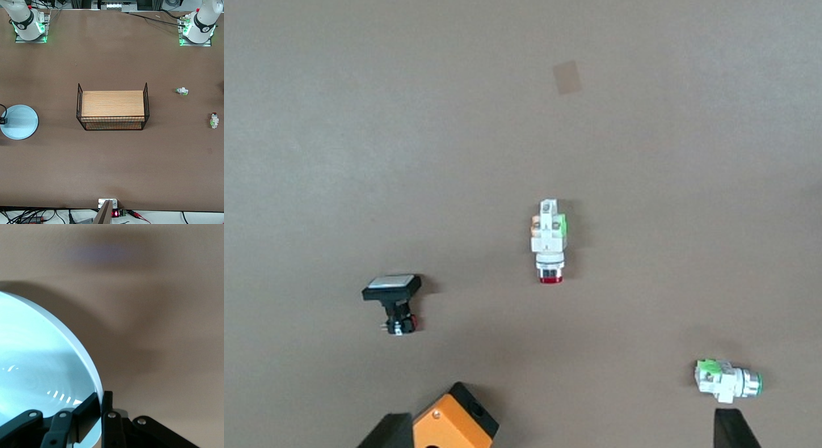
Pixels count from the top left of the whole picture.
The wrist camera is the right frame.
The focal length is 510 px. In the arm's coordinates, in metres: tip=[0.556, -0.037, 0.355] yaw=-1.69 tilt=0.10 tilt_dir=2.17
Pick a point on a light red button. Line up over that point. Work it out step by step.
Light red button: pixel (550, 245)
Going straight down, the gripper lands at: (615, 237)
Error right in the image: about -0.062 m
Error up in the image: about -0.001 m
Image right, in the arm's axes = (cos(yaw), sin(yaw)) = (cos(-1.69), sin(-1.69)) = (-0.119, -0.993)
Image up, in the arm's axes = (-sin(yaw), cos(yaw)) = (0.993, -0.119)
Move = error right * image right + error up * image up = -0.062 * (-0.119, -0.993) + (-0.001) * (0.993, -0.119) = (0.006, 0.062) m
New position = tip + move = (0.556, -0.037) + (0.006, 0.062) = (0.562, 0.025) m
Distance to move = sqrt(0.006^2 + 0.062^2) = 0.062 m
Already lined up (within 0.02 m)? 0.062 >= 0.02, so no
